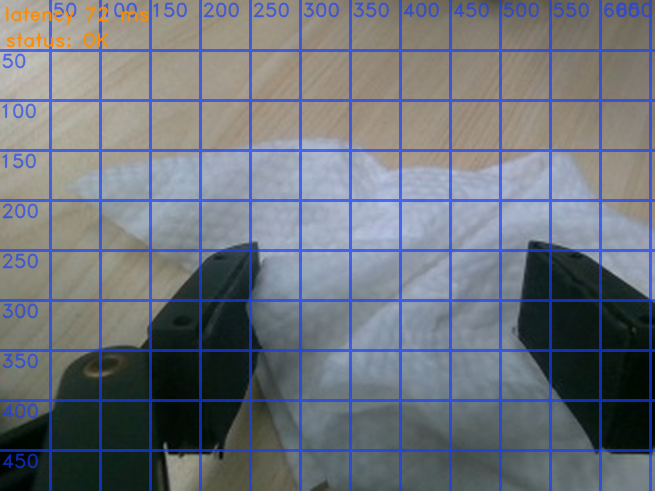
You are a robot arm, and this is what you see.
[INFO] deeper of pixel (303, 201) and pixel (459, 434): pixel (303, 201)
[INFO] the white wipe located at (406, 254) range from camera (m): 0.094
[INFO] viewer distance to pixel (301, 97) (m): 0.144
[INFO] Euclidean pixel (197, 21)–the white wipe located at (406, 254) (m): 0.123
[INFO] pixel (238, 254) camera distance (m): 0.089
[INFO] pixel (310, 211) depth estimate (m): 0.104
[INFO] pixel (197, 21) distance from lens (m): 0.160
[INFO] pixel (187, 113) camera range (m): 0.139
